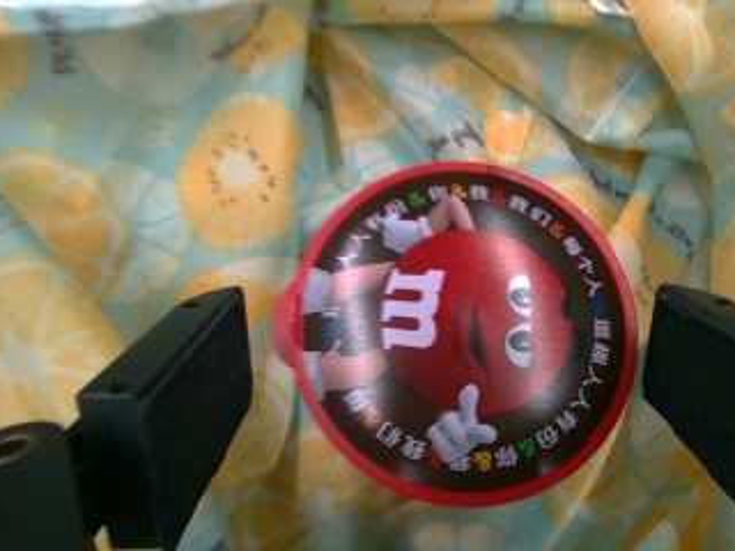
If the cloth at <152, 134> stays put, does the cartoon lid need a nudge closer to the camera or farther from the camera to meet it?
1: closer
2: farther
2
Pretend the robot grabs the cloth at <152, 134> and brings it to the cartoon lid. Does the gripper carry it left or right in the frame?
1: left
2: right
2
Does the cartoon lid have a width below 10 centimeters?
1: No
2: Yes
2
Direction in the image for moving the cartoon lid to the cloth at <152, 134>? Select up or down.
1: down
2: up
2
